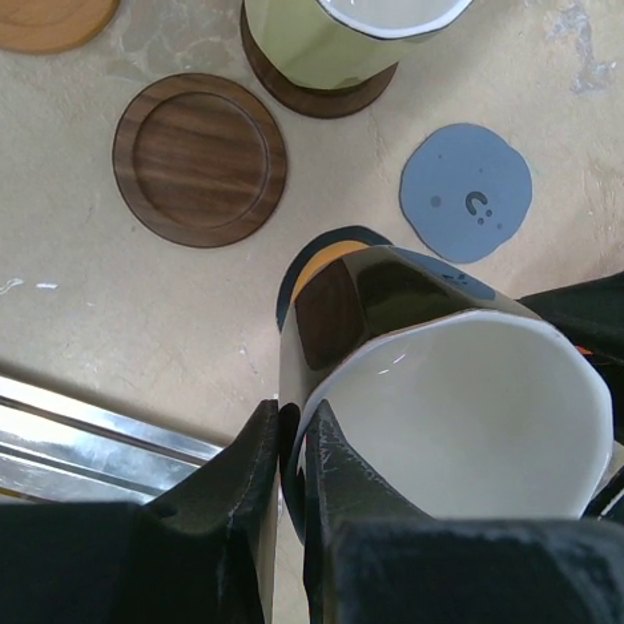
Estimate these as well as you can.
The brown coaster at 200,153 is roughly 9.0 cm across.
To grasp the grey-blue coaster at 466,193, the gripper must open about 8.2 cm.
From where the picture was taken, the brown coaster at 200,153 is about 27.3 cm away.
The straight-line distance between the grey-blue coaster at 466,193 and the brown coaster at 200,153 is 16.1 cm.
